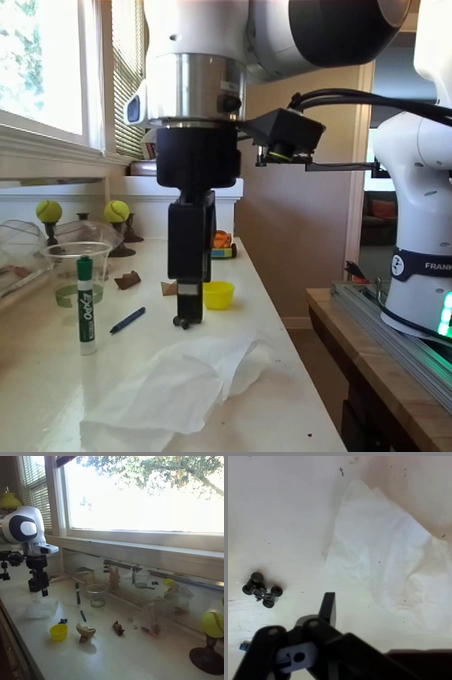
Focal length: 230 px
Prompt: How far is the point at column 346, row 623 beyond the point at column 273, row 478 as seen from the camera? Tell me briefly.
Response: Roughly 5.1 centimetres.

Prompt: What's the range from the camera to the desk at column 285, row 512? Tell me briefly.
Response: Roughly 24.0 centimetres.

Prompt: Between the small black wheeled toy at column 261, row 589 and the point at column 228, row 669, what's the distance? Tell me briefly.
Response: Roughly 14.8 centimetres.

